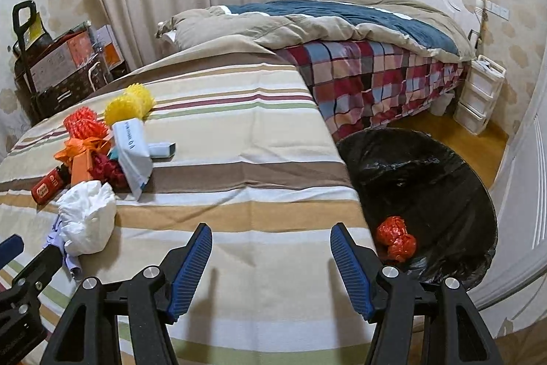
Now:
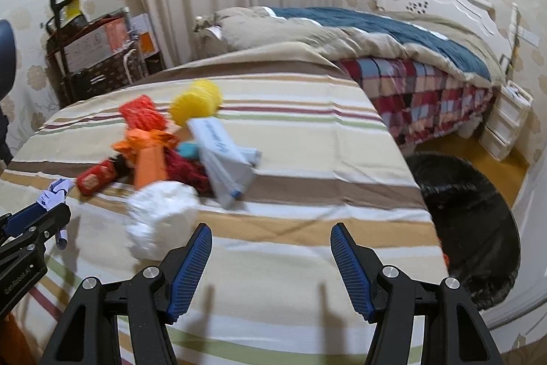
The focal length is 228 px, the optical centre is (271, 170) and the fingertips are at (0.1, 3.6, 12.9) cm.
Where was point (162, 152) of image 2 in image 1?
[90, 156]
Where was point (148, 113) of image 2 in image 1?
[86, 122]
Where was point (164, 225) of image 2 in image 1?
[92, 221]
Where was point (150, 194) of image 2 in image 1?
[76, 195]
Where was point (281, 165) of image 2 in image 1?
[194, 155]
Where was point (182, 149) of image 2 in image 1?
[112, 151]
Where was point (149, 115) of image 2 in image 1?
[86, 124]
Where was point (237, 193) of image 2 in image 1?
[144, 185]
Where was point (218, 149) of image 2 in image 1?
[129, 147]
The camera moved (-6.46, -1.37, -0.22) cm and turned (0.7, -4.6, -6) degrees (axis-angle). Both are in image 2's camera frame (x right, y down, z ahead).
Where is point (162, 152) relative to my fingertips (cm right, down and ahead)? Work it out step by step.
Same point in image 1: (90, 156)
Lens distortion: too large to triangulate
Depth by eye ≈ 19.0 cm
Right of the camera ≈ -10.0 cm
Down from the camera ≈ -1.7 cm
Offset = (right, down, depth) - fingertips = (-10.0, -1.7, 19.0) - (0.1, 3.6, 12.9) = (-10.1, -5.3, 6.1) cm
Between the fingers? no
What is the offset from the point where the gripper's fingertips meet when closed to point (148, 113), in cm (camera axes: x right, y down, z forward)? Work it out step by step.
Same point in image 1: (86, 122)
Lens distortion: too large to triangulate
Depth by eye ≈ 22.8 cm
Right of the camera ≈ -14.2 cm
Down from the camera ≈ -6.7 cm
Offset = (right, down, depth) - fingertips = (-14.2, -6.7, 22.8) - (0.1, 3.6, 12.9) = (-14.3, -10.3, 9.9) cm
Between the fingers? no
